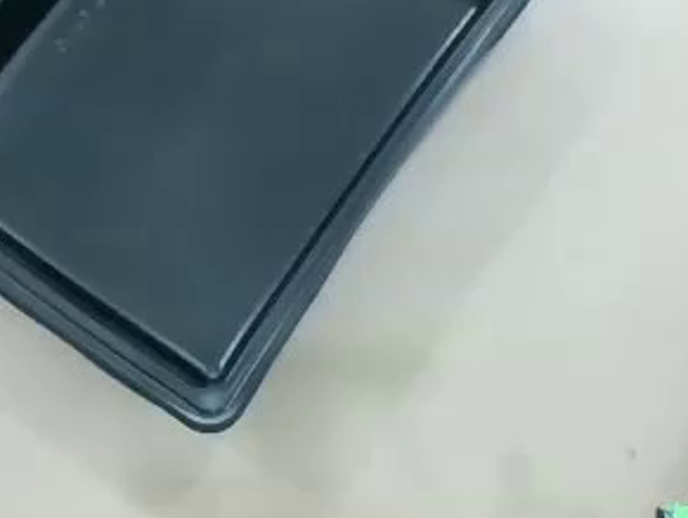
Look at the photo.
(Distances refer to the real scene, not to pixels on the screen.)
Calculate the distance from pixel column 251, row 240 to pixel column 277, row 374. 0.040 metres
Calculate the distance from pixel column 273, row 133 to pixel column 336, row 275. 0.047 metres
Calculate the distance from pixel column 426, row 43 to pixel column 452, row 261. 0.071 metres
